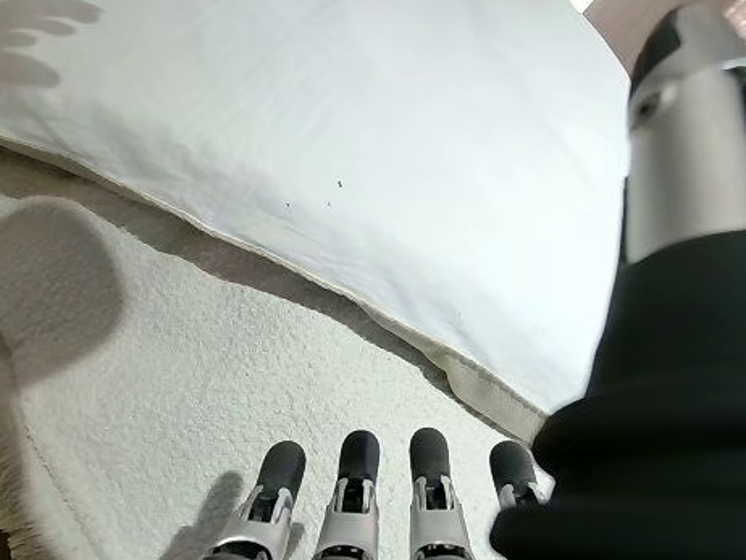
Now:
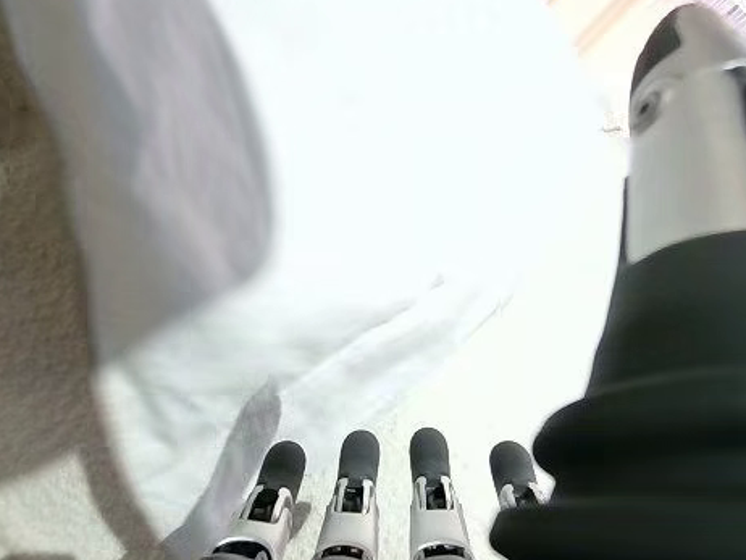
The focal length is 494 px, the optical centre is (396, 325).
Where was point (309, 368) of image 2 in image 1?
hidden
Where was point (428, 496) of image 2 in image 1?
on the gripper
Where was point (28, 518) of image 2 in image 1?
[120, 534]
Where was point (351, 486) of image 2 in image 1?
on the gripper
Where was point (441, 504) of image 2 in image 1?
on the gripper
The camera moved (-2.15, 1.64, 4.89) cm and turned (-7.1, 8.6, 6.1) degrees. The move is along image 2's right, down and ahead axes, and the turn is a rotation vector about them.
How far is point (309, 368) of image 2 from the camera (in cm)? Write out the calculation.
Same point in image 1: hidden, so can't triangulate
Depth ≈ 25.9 cm
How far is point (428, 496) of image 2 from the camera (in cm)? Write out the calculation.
Same point in image 1: it moves with the camera, so can't triangulate
Depth ≈ 12.7 cm
